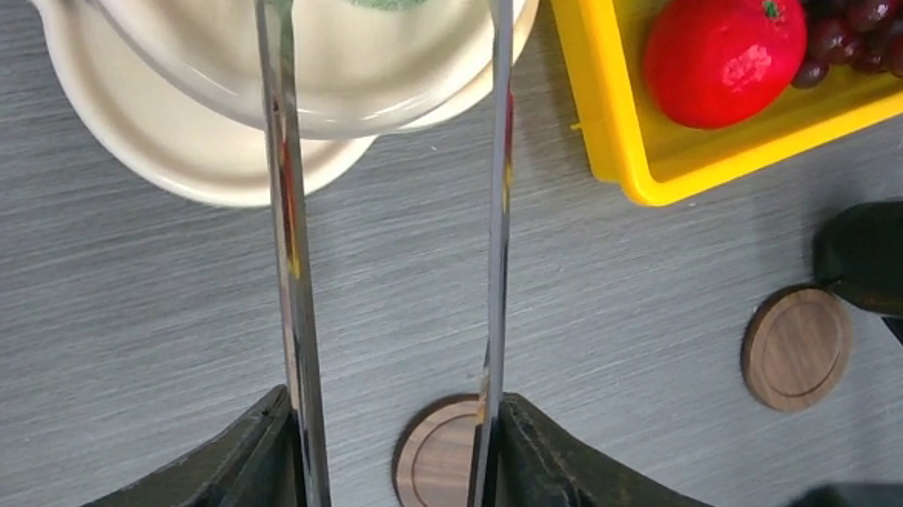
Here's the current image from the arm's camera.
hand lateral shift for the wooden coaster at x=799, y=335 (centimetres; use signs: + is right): 27
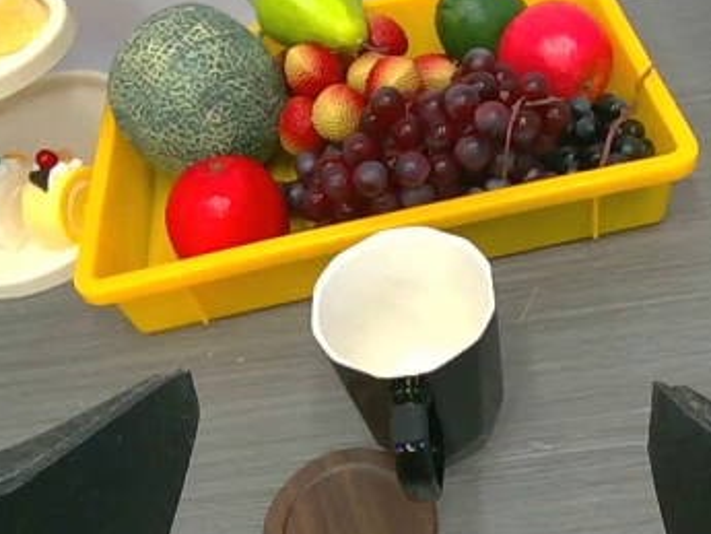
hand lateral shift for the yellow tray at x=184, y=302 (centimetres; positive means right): -15
